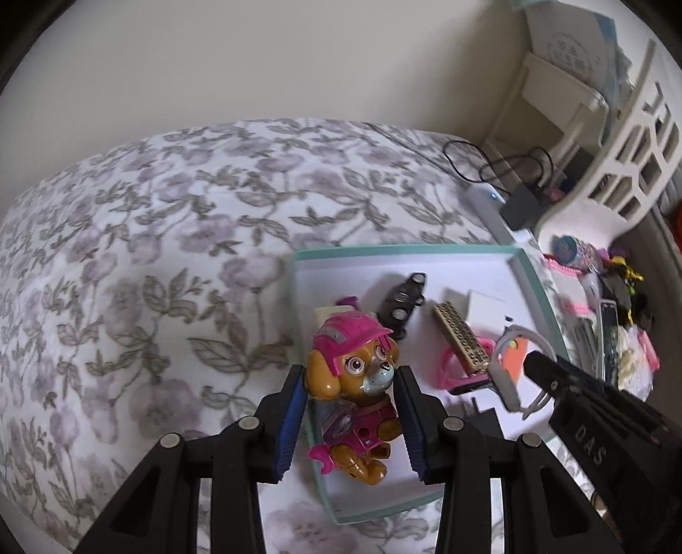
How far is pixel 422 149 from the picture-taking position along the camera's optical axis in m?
0.441

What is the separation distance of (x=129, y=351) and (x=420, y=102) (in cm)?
63.6

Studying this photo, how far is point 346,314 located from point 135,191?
1.296ft

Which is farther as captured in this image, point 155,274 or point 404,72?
point 404,72

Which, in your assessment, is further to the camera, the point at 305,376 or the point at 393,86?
the point at 393,86

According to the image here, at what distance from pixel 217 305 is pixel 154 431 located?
0.135 m

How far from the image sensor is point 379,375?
0.335ft

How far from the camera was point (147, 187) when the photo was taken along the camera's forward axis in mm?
313

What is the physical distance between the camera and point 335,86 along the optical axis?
1.390ft

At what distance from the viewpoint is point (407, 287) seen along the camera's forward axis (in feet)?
0.778

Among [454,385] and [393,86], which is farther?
[393,86]

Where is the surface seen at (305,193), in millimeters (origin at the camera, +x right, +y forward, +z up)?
(-44, 328, 105)

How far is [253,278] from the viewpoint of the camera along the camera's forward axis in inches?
10.16

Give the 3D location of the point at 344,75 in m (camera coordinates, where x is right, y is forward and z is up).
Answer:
(0.003, 0.407, 0.382)

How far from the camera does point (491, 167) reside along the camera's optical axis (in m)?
0.471

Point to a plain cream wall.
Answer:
(255, 57)

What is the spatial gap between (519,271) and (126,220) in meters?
0.532

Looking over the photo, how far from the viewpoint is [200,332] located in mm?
222
